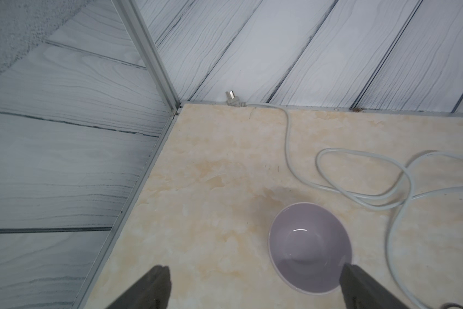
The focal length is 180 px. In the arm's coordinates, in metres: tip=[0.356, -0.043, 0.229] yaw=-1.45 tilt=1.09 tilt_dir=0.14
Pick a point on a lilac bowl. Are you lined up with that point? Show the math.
Lilac bowl: at (310, 244)
Where the gripper would land if it went straight down: (252, 286)
Offset right in the picture ~ 0.093 m
Offset up in the picture ~ 0.052 m
Picture right, in the arm's axes = (cos(yaw), sin(yaw)) = (cos(-1.45), sin(-1.45)) = (0.121, -0.993)
Picture up, in the arm's axes = (-sin(yaw), cos(yaw)) = (0.993, 0.121)
Move = offset right * picture right + offset up * picture up = 0.093 * (0.121, -0.993) + 0.052 * (0.993, 0.121) = (0.063, -0.086) m
New position = tip + move = (0.356, -0.043) + (0.063, -0.086) = (0.419, -0.129) m
Distance to move = sqrt(0.063**2 + (-0.086)**2) = 0.107 m
Lined up (within 0.02 m)? 0.107 >= 0.02, so no
